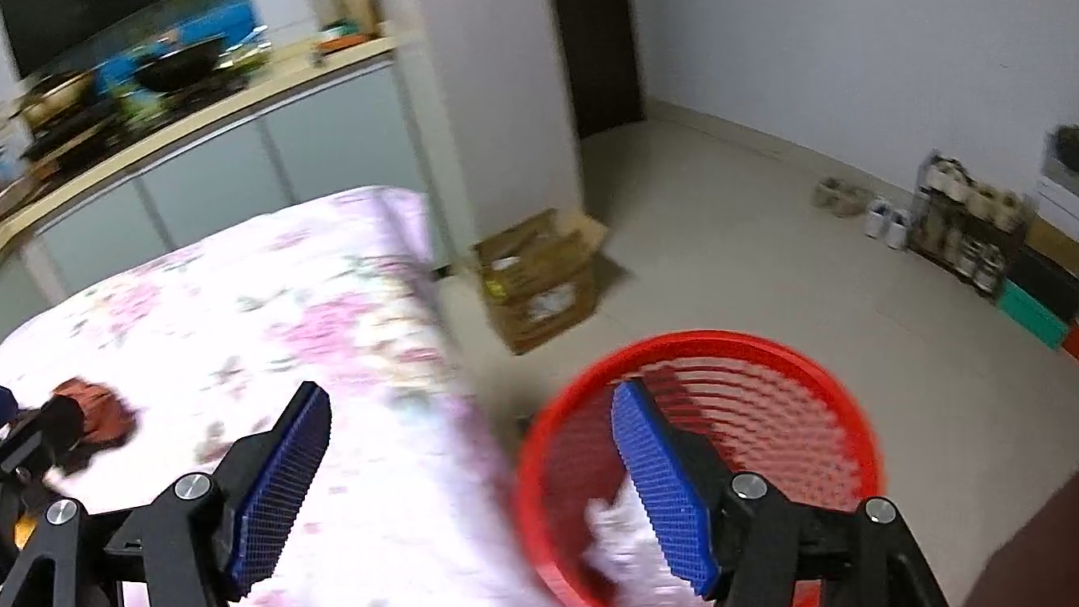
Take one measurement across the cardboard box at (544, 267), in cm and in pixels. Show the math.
Real span ≈ 29.7 cm
Opposite edges: (523, 222), (572, 325)
Span in pixels = √((572 - 523)² + (325 - 222)²) = 114 px
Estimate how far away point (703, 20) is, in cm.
178.0
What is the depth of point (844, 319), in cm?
102.3
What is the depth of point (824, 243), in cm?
128.0
